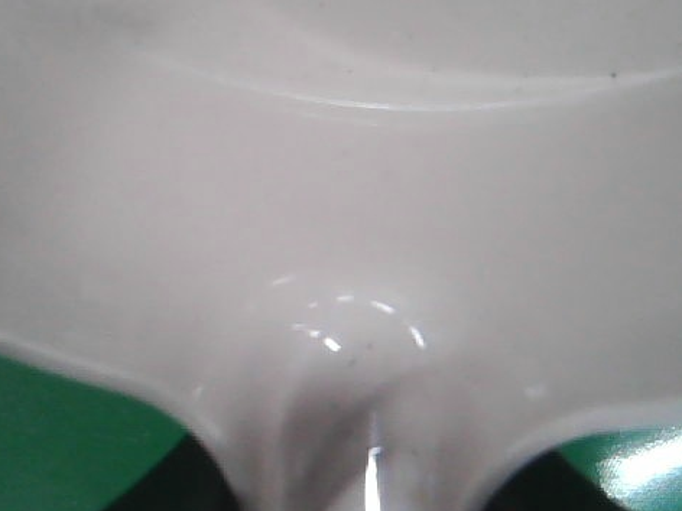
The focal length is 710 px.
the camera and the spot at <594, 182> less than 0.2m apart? Yes
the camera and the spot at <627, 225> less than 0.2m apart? Yes
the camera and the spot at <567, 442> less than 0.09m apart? No
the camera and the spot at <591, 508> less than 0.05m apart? No
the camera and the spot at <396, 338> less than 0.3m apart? Yes
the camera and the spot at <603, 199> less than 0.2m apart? Yes
